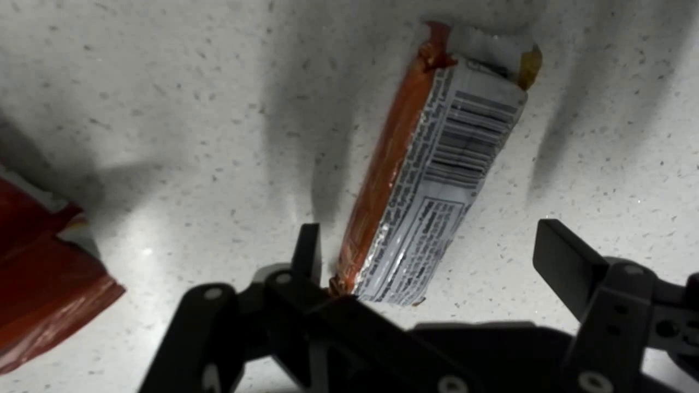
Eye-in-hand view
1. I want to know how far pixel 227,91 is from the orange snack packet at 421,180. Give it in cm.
About 7.3 cm
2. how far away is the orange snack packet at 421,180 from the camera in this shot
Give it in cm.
About 13.8 cm
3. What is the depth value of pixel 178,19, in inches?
About 4.9 in
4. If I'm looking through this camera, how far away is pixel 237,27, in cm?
About 12.9 cm
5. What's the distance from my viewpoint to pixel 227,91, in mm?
About 137 mm
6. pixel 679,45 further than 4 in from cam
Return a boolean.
True
